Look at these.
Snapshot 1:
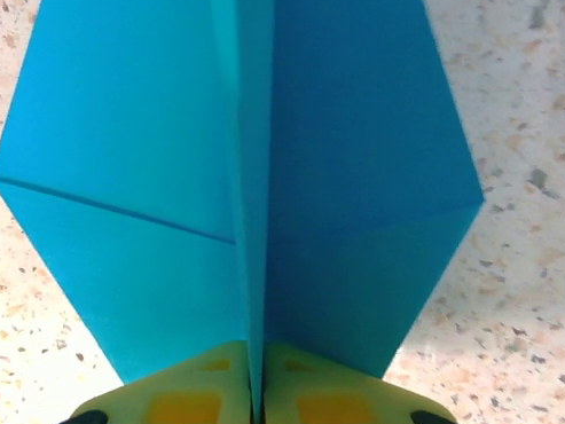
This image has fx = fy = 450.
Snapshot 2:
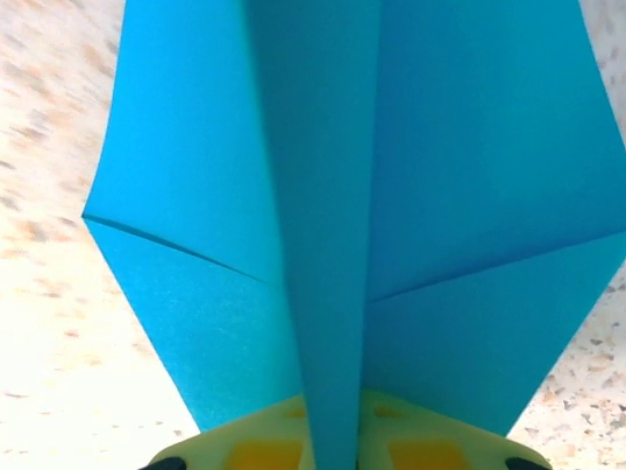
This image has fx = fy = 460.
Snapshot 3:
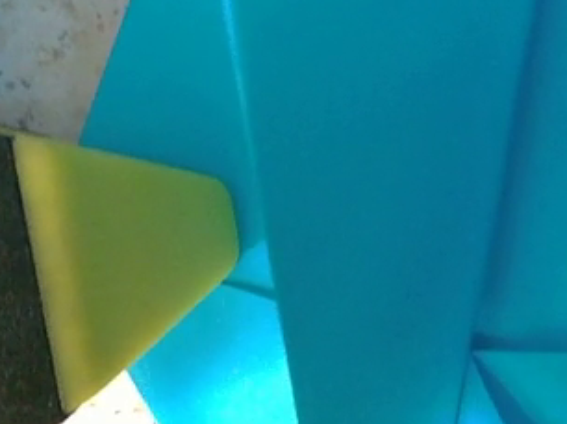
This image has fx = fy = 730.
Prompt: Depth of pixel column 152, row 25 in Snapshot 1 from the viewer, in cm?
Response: 7.6

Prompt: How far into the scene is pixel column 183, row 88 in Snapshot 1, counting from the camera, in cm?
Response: 7.8

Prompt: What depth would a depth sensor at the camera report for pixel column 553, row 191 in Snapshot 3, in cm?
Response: 10.0

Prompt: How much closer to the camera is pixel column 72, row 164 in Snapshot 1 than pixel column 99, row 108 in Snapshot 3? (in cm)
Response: 5.4

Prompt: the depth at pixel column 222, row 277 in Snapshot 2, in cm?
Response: 8.7

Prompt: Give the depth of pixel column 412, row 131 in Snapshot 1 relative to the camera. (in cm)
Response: 8.2

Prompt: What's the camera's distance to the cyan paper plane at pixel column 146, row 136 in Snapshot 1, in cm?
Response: 8.0

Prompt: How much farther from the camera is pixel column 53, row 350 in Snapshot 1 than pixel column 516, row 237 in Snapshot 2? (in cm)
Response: 3.1

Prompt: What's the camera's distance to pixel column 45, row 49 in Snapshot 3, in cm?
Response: 14.8

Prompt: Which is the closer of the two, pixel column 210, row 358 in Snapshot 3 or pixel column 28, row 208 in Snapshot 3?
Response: pixel column 28, row 208 in Snapshot 3

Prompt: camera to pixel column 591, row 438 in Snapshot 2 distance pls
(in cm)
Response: 10.0

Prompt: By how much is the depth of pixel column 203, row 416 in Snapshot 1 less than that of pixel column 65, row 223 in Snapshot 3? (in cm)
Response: 2.2

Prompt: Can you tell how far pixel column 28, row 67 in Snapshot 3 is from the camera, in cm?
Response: 15.0

